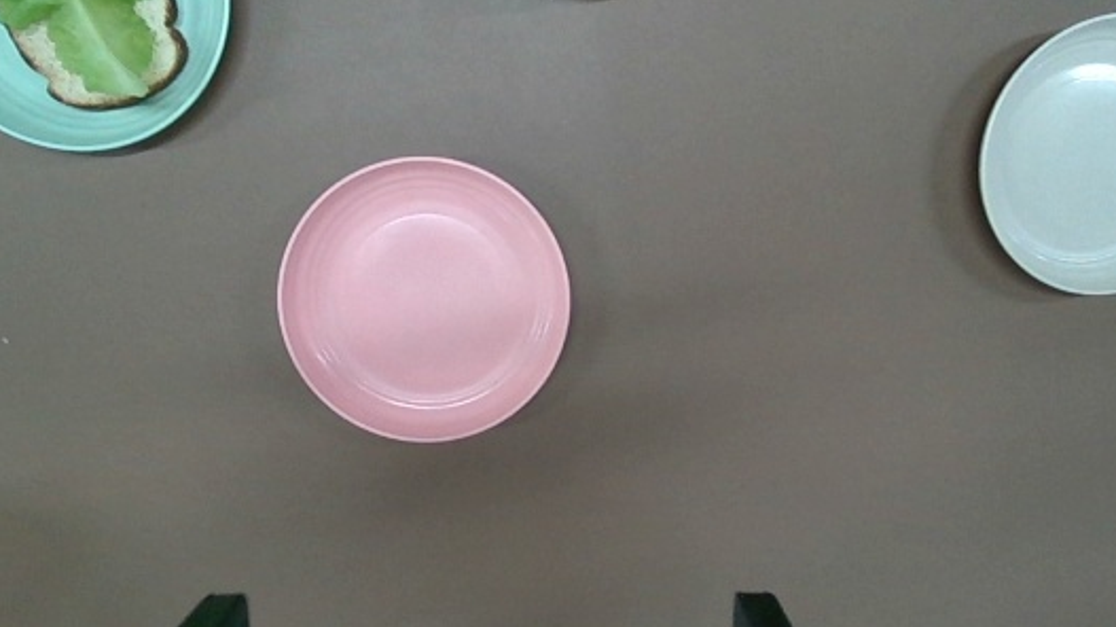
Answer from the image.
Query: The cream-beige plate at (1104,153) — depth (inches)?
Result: ~23.2 in
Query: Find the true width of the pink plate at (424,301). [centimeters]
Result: ~19.8 cm
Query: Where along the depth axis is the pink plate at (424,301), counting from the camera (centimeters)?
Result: ~58.2 cm
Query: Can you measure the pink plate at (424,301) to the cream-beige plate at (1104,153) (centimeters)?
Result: ~50.2 cm
